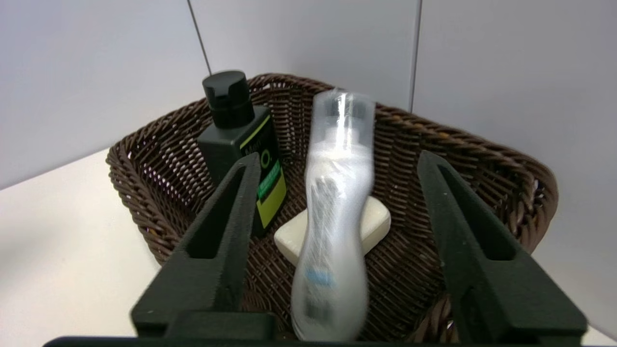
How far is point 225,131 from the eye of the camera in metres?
0.238

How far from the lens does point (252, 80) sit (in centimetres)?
34.4

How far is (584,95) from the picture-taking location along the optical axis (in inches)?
6.44

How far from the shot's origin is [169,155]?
0.302m

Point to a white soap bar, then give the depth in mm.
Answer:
(378,221), 259 mm

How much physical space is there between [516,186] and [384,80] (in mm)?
131

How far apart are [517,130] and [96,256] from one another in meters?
0.379

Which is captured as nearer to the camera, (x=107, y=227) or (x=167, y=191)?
(x=167, y=191)

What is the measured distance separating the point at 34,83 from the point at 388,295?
1.601ft

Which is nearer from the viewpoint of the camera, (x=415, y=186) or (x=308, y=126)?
(x=415, y=186)

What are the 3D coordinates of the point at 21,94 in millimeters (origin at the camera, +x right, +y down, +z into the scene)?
(-366, -102, 392)

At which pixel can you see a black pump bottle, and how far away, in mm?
(241, 140), 235 mm

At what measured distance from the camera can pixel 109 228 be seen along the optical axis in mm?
341

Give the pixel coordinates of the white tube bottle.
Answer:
(333, 232)

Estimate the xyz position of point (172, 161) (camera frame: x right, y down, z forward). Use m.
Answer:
(-0.135, -0.014, 0.304)

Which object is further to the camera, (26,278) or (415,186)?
(26,278)

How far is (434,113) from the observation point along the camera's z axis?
0.788 feet

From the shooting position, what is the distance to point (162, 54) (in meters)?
0.476

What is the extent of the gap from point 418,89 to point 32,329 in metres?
0.365

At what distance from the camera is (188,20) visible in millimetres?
476
